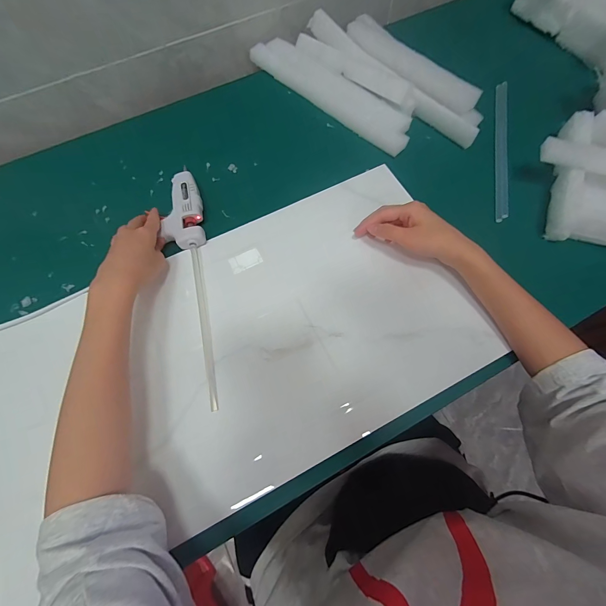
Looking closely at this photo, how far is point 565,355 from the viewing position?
0.302 meters

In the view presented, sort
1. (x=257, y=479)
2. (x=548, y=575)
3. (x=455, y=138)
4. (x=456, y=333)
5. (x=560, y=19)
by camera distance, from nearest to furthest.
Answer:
(x=548, y=575), (x=257, y=479), (x=456, y=333), (x=455, y=138), (x=560, y=19)

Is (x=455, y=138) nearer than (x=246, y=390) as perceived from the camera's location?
No

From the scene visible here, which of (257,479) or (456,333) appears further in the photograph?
(456,333)

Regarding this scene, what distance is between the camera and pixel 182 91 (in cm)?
53.6

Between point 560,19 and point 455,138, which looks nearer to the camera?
point 455,138

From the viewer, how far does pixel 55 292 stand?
390 mm

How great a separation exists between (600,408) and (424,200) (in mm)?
334

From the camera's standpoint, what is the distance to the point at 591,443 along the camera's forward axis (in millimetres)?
259

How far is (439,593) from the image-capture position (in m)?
0.228

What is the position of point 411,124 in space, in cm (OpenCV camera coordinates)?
(16.6, -27.5, 46.6)

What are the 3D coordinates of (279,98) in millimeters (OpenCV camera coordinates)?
(-38, -333, 493)

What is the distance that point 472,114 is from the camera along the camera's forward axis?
44.3 cm

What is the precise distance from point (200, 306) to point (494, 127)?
519mm

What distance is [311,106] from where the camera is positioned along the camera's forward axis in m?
0.492

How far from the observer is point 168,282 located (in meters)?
0.377

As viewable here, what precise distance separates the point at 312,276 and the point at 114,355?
0.225m

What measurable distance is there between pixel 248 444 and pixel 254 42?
0.646 metres

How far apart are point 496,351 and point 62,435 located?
0.423m

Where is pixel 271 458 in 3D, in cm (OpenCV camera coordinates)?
(-3.3, 16.3, 31.8)

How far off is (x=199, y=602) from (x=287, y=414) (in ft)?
2.676

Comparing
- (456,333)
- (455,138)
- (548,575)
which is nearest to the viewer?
(548,575)

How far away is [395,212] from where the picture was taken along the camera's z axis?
1.160 ft
